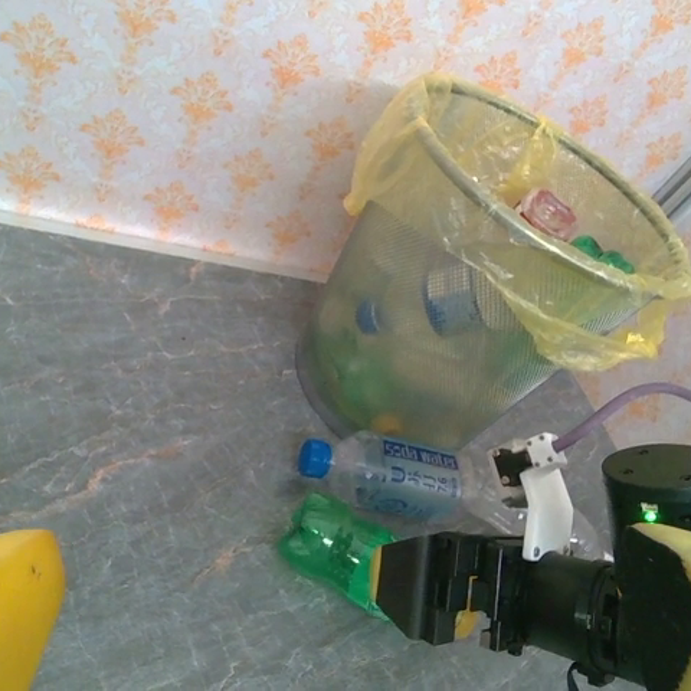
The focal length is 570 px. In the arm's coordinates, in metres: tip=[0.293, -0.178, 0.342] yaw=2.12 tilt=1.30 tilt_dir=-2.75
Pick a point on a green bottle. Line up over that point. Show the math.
Green bottle: at (330, 546)
Spot straight below the gripper: below the image
Gap right in the image ≈ 0.142 m
Gap up in the image ≈ 0.164 m
Image right, in the arm's axes = (cos(yaw), sin(yaw)) = (cos(2.12), sin(2.12)) = (-0.522, 0.853)
Image up, in the arm's axes = (-sin(yaw), cos(yaw)) = (-0.853, -0.522)
Move = gap right · image right + gap up · image up = 0.142 · (-0.522, 0.853) + 0.164 · (-0.853, -0.522) = (-0.214, 0.036) m
Goal = tip + move = (0.293, -0.178) + (-0.214, 0.036) = (0.079, -0.142) m
Length of the move = √((-0.214)² + 0.036²) = 0.217 m
Already lined up (within 0.02 m)? 0.217 ≥ 0.02, so no
